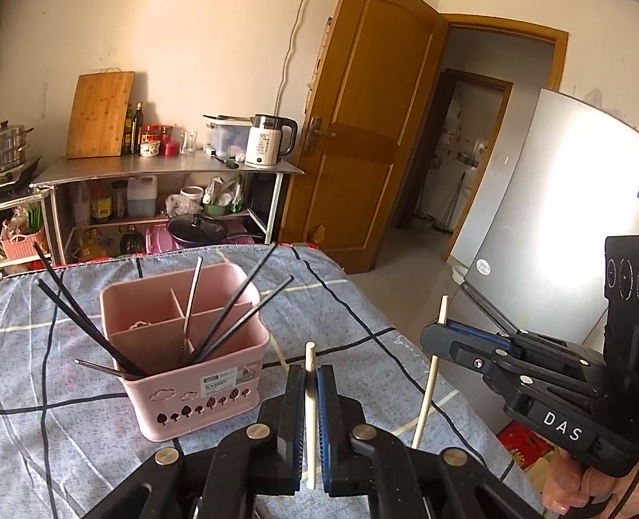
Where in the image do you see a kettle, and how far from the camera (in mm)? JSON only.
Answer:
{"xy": [268, 142], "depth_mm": 1189}

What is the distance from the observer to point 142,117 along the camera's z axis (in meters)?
1.16

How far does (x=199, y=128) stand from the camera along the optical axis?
138.5 cm

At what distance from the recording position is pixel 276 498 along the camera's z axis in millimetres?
216

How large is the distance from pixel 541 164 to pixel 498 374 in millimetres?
910

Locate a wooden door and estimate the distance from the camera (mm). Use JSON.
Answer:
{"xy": [364, 119], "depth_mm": 1476}

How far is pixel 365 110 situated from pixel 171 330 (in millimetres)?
1539

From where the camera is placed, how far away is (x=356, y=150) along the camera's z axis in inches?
61.78

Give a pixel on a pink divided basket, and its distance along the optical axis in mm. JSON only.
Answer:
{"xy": [202, 408], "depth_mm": 261}

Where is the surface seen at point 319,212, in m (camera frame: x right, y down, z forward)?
(-0.002, -0.271, 1.670)

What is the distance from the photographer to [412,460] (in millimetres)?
64

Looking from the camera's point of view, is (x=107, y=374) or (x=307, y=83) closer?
(x=107, y=374)

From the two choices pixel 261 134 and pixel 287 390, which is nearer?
pixel 287 390

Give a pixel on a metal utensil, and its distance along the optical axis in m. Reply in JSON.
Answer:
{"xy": [191, 297], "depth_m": 0.243}

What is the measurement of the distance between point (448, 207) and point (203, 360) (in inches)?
162.01

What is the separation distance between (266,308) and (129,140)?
1.30 metres

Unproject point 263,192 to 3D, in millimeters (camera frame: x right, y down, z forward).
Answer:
(-312, -379, 1615)

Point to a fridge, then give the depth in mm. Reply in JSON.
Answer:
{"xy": [556, 211], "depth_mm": 669}

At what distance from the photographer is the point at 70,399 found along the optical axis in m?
0.22

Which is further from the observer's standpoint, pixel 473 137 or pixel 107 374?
pixel 473 137

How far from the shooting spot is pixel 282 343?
0.41m

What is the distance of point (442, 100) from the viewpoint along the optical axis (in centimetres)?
272.8

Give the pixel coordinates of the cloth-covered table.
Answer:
(29, 345)
